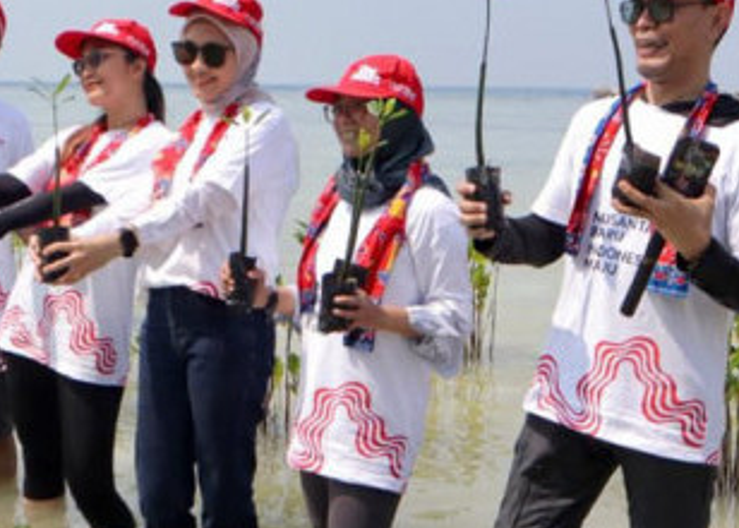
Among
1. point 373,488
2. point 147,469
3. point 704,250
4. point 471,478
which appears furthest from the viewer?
point 471,478

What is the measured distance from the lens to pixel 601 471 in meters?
3.95

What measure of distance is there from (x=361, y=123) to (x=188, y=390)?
3.38 ft

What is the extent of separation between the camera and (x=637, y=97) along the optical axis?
3973mm

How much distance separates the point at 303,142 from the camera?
37926 mm

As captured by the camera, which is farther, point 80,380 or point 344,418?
point 80,380

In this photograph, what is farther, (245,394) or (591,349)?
(245,394)

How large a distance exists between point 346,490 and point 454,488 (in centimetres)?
234

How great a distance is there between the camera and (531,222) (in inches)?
155

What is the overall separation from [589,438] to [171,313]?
1405 millimetres

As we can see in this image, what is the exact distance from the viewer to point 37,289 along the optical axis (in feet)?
16.8

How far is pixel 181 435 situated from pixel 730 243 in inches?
73.4

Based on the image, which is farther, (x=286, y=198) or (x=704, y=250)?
(x=286, y=198)

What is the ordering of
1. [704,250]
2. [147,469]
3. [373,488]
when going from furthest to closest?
1. [147,469]
2. [373,488]
3. [704,250]

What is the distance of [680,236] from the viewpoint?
347 centimetres

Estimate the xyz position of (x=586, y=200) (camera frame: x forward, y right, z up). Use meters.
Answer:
(3.92, 0.51, 0.15)

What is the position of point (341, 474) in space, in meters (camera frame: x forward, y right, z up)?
(4.11, -0.07, -0.52)

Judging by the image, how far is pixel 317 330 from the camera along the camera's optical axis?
4.09 metres

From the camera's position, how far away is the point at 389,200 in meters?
4.21

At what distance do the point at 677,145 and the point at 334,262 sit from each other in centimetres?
100

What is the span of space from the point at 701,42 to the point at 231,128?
1483mm

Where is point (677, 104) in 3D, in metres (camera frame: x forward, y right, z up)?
(3.82, 0.71, 0.37)

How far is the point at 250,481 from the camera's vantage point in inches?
195
